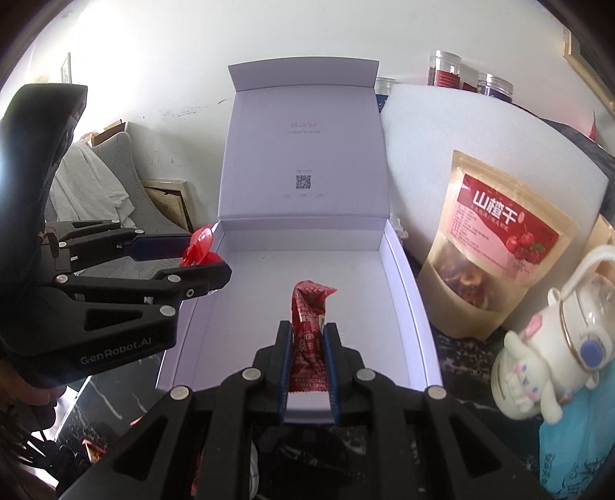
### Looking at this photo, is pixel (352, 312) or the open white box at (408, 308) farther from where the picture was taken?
pixel (352, 312)

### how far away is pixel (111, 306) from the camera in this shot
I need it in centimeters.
6.8 cm

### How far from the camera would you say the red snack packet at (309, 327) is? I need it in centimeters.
11.7 cm

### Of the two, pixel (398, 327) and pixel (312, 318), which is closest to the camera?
pixel (312, 318)

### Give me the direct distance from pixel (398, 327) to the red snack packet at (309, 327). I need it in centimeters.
16.0 cm

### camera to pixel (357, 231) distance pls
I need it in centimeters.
30.3 cm

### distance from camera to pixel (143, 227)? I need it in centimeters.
71.4 cm

